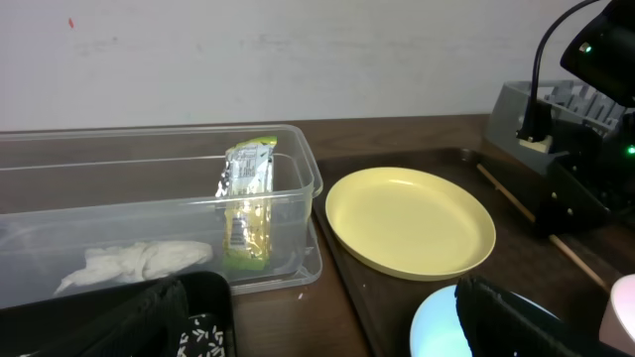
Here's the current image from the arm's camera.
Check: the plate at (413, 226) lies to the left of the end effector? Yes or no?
No
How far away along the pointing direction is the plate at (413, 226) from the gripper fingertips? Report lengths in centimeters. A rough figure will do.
About 23 centimeters
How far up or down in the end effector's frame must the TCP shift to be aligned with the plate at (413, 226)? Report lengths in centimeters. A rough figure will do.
Down 14 centimeters
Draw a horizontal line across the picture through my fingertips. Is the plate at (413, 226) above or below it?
Above
